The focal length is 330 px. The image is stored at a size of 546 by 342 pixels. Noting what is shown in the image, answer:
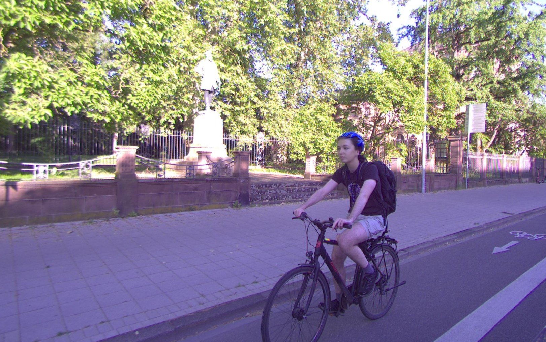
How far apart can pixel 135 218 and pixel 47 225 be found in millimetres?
1486

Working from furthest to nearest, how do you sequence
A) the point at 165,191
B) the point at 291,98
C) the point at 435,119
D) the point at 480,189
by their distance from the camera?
the point at 291,98 > the point at 480,189 > the point at 435,119 > the point at 165,191

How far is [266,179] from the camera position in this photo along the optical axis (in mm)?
12469

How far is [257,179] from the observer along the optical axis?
12034 mm

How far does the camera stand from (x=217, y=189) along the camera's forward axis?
28.6ft

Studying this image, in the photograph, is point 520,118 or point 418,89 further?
point 520,118

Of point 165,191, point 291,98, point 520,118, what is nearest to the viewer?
point 165,191

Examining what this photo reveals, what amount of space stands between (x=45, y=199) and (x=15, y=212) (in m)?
0.48

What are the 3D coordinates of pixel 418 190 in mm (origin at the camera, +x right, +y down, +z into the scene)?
(6596, 868, 14953)

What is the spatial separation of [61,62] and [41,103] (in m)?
0.76

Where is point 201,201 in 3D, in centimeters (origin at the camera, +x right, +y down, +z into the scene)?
(-179, 72, 845)

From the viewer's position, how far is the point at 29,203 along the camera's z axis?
20.8 feet

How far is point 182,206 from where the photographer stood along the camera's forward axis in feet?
26.7

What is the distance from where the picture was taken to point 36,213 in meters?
6.40

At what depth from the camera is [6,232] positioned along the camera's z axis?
575cm

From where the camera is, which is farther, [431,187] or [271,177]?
[431,187]

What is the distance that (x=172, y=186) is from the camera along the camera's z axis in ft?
26.1

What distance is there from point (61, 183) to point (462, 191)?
15.6 metres

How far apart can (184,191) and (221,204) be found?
1068mm

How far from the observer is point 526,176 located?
25206 mm

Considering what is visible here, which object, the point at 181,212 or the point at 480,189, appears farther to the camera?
the point at 480,189

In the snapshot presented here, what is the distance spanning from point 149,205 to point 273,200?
12.3 feet

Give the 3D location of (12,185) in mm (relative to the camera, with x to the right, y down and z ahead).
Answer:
(-4624, 249, 6165)
